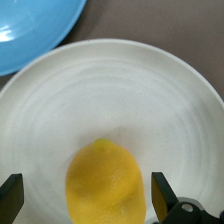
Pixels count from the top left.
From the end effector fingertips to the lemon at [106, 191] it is 23 mm.
